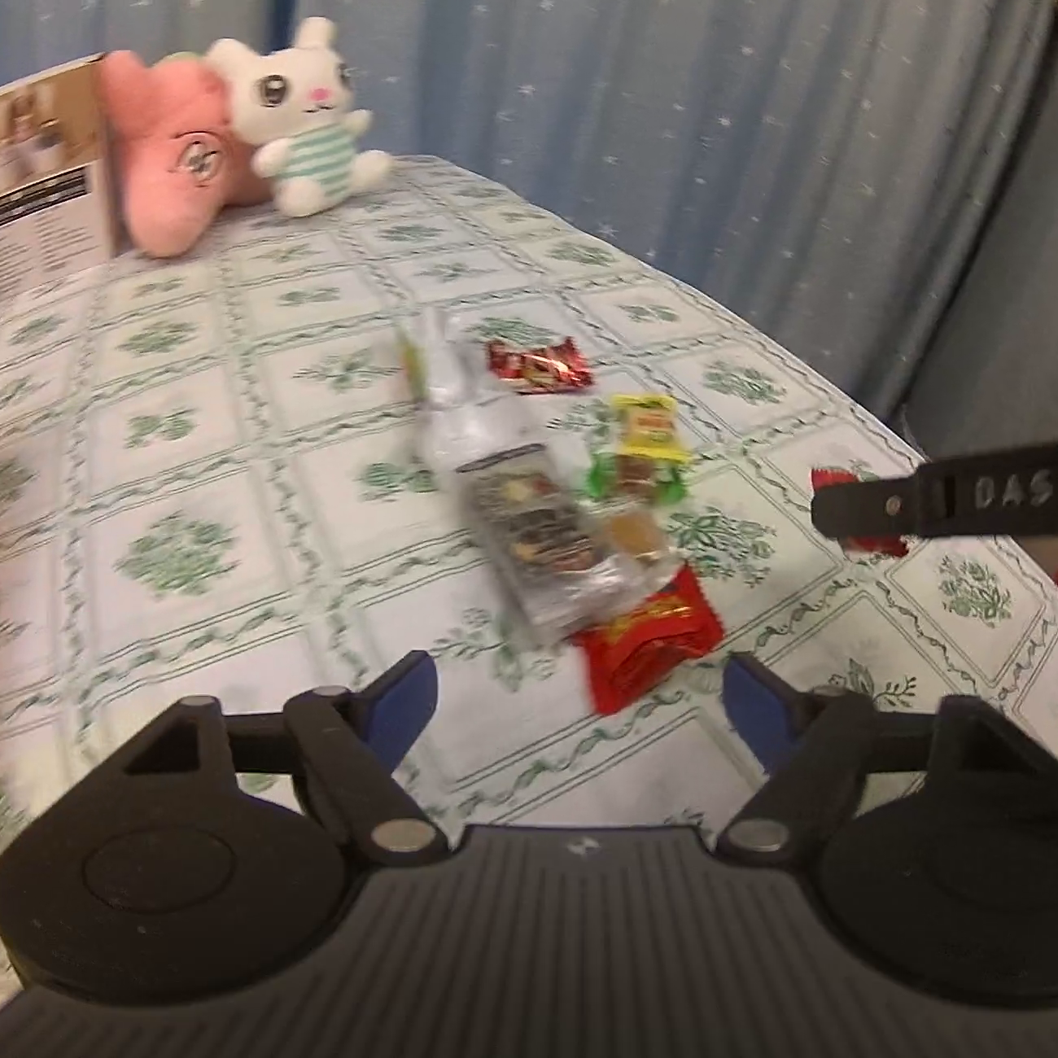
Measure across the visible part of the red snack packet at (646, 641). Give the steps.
Actual size ≈ 4.6 cm
Edges: (586, 680), (709, 603)
Apparent size = √((709 − 586)² + (680 − 603)²) = 145 px
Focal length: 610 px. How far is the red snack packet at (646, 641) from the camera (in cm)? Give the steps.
Depth = focal length × actual size / apparent size = 610 × 4.6 / 145 = 19.4 cm
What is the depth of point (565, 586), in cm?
19.5
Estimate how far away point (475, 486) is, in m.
0.223
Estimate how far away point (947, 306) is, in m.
1.015
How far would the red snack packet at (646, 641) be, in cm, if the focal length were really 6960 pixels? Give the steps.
Depth = focal length × actual size / apparent size = 6960 × 4.6 / 145 = 220.8 cm
